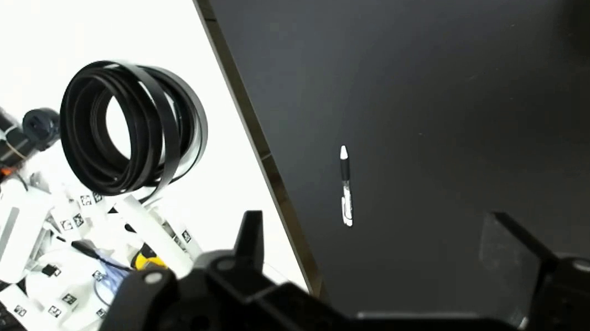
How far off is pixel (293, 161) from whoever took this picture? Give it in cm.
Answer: 63.1 cm from the camera.
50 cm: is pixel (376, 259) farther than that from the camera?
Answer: Yes.
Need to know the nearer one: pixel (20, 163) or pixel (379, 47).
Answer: Pixel (379, 47) is closer to the camera.
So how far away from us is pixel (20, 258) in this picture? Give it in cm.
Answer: That's 72.0 cm.
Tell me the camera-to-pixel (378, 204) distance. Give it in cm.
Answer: Looks like 62.9 cm.
